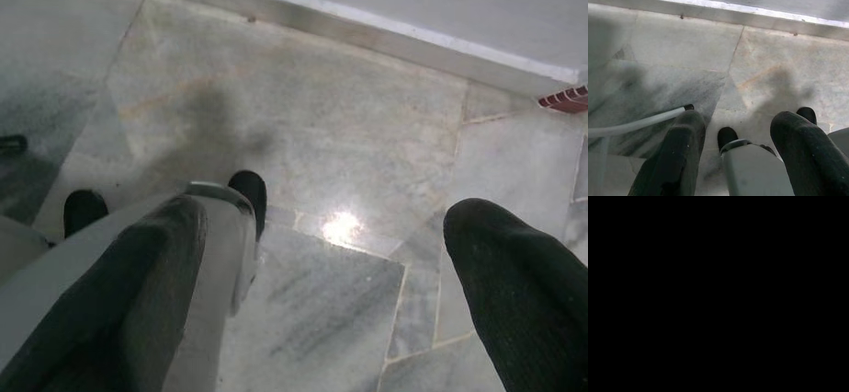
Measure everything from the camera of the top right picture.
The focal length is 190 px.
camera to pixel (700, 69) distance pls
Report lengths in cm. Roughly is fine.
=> 65 centimetres
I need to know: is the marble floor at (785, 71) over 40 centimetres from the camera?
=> yes
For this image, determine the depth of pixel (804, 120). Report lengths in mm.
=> 82 millimetres
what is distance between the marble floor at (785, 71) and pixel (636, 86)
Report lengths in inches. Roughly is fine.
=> 20 inches
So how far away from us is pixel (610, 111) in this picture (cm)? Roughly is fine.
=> 66 centimetres
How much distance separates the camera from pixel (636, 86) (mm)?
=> 659 millimetres
